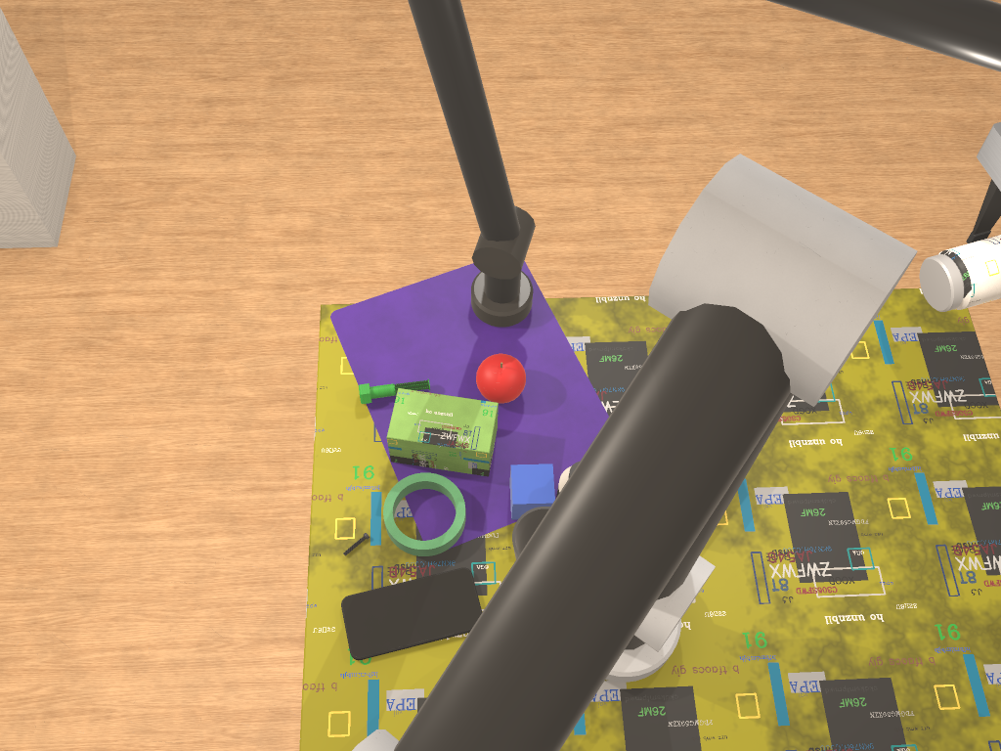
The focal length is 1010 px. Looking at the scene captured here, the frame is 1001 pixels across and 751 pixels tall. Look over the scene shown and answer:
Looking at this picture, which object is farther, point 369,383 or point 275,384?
point 275,384

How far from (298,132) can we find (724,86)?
1.176 meters

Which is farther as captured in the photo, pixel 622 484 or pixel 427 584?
pixel 427 584

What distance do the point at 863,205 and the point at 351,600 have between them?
1.946 m

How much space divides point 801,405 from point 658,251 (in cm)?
125.4

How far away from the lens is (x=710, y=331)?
54.8 cm

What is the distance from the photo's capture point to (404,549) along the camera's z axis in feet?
3.941

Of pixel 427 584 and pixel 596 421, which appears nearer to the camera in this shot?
pixel 427 584

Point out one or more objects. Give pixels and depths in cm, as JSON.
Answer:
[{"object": "bolt", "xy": [388, 390], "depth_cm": 129.4}]

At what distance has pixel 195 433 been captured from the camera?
2.253 m

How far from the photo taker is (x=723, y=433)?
1.782 feet

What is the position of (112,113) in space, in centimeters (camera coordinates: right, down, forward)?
(-103.9, -70.1, 270.8)

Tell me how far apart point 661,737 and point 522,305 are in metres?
0.563

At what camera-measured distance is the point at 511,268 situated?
4.097ft

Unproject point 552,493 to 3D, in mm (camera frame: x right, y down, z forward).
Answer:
(62, 139, 1196)

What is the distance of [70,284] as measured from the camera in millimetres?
2440

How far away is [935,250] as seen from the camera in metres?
2.543

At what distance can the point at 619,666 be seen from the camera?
1.114 metres
